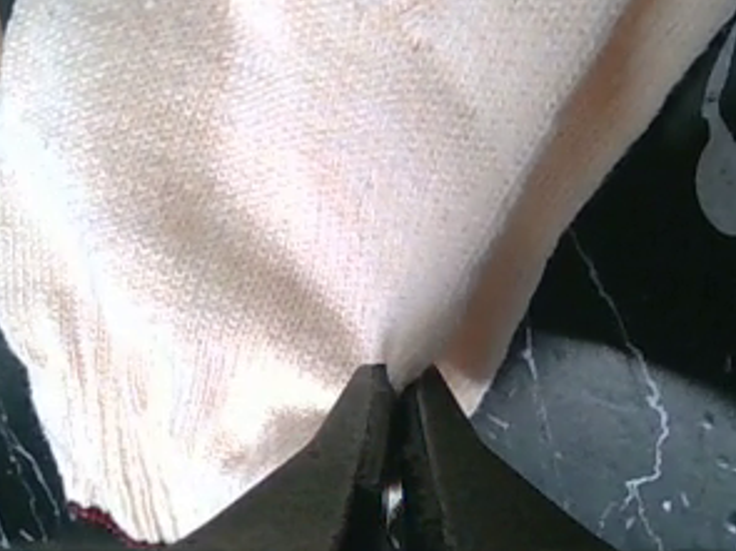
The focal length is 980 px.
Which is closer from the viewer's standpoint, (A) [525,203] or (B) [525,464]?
(A) [525,203]

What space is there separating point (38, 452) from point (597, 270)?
0.22 meters

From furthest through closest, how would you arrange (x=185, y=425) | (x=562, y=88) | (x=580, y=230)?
(x=185, y=425)
(x=580, y=230)
(x=562, y=88)

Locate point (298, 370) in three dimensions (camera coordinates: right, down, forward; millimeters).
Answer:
(-10, 14, 151)

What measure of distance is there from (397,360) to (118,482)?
0.08 meters

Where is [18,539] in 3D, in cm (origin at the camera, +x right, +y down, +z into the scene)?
(-12.3, 9.3, 35.2)

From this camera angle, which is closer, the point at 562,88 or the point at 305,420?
the point at 562,88

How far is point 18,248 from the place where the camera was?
7.19 inches

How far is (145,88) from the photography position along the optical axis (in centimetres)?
15.1

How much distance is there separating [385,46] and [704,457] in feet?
0.25

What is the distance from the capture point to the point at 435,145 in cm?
12.6

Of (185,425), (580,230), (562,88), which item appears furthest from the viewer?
(185,425)

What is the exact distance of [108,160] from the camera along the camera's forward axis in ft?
0.51

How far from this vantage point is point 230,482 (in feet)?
0.55

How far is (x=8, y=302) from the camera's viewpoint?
189 mm

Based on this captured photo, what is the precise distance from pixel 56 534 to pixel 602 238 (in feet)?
0.81

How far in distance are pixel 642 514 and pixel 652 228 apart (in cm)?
5.1

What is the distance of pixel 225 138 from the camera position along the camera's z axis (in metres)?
0.15

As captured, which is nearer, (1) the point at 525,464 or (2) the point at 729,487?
(2) the point at 729,487

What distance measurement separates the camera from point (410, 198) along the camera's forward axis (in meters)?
0.13

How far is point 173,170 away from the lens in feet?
0.50

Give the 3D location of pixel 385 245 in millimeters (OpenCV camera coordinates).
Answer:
(3, -4, 137)
